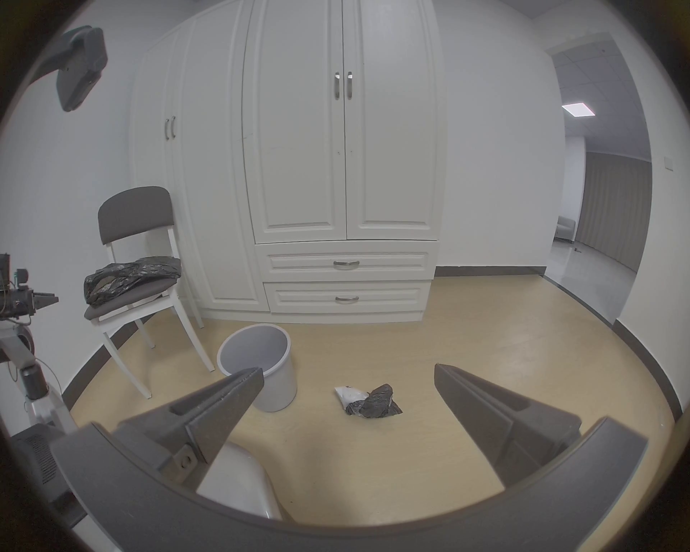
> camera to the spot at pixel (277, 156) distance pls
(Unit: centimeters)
60.9 cm
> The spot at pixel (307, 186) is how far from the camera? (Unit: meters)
0.663 m
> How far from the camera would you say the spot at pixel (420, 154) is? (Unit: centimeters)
59.7 cm
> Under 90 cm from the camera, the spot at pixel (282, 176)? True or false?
true
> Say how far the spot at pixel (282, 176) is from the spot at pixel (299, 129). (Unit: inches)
7.4 in
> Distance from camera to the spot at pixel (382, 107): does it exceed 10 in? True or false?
true
